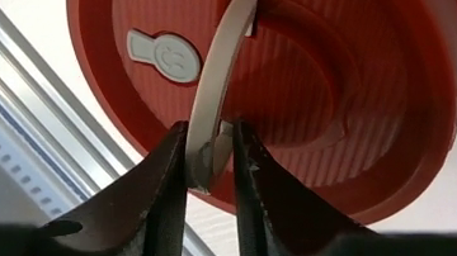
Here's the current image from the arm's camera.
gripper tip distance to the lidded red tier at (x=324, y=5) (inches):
2.2
